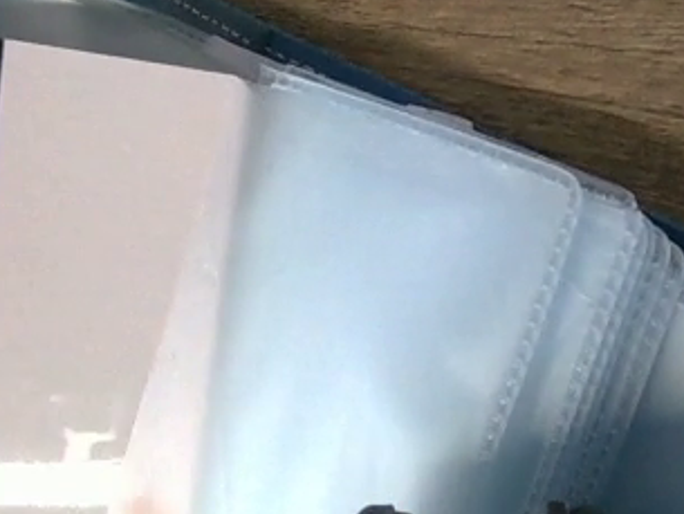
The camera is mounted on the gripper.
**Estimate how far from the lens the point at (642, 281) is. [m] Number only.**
0.085

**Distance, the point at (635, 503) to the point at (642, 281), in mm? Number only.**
23

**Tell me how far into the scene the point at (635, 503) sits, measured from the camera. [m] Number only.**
0.087

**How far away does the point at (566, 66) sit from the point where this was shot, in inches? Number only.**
4.1

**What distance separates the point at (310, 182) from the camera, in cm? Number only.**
10.9

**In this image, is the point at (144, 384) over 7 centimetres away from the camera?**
yep

